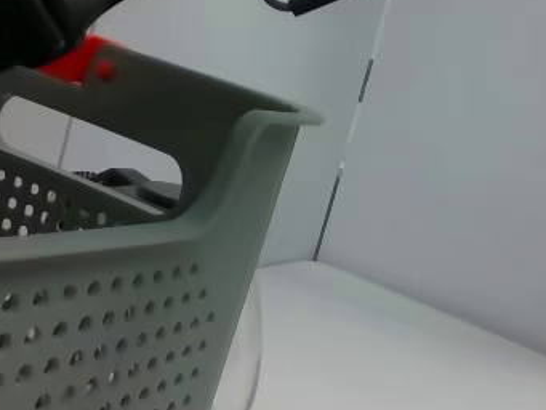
- How far does the camera sit from point (87,322)? Report lengths in millimeters. A rough figure will do. Reply in plain English.
- That's 275 mm.
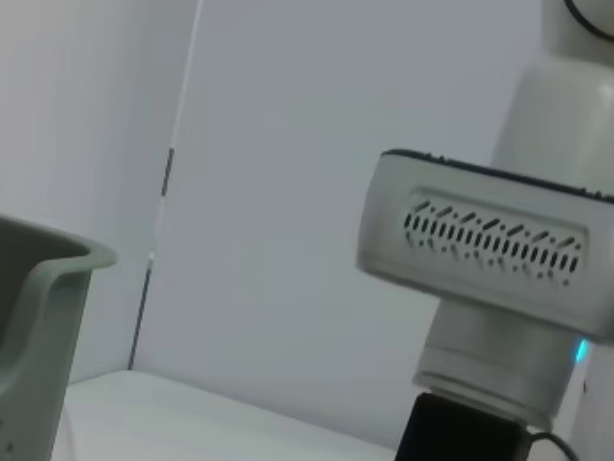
- How far does the camera sit from point (180,385)? Report lengths in millimeters. A rough figure will do. Reply in plain English.
- That's 981 mm.
